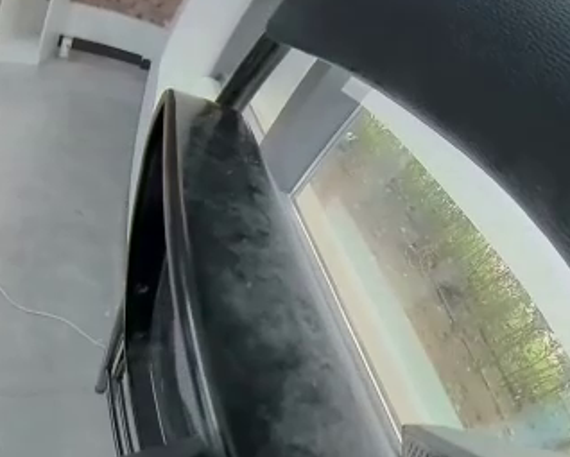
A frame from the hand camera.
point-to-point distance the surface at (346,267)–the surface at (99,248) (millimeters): 763
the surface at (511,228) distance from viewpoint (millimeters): 312
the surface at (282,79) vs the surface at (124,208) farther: surface at (282,79)
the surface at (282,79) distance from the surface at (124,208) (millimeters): 800
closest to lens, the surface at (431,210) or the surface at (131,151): surface at (431,210)
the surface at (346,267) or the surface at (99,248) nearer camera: surface at (346,267)
